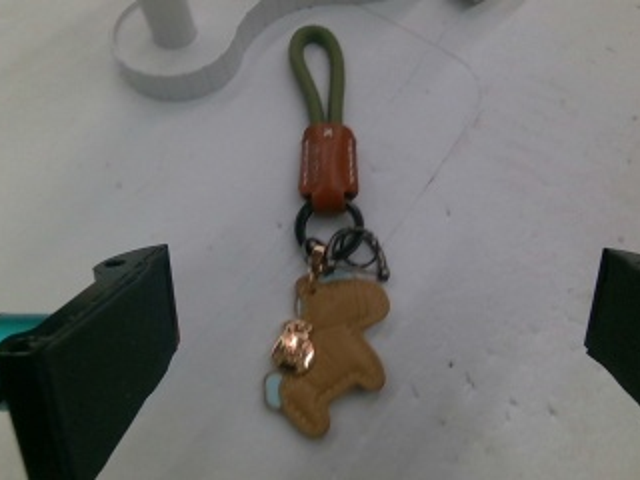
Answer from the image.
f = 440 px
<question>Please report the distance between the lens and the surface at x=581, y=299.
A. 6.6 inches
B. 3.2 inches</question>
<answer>A.</answer>
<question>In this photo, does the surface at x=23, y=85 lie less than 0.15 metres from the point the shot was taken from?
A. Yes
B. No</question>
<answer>B.</answer>
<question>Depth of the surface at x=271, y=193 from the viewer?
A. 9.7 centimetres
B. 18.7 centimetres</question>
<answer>B.</answer>
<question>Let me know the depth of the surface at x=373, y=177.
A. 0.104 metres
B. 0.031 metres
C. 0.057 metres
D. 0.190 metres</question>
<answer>D.</answer>
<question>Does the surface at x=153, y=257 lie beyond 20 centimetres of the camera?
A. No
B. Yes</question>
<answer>A.</answer>
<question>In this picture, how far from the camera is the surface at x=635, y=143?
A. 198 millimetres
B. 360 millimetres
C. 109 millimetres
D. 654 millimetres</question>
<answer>A.</answer>
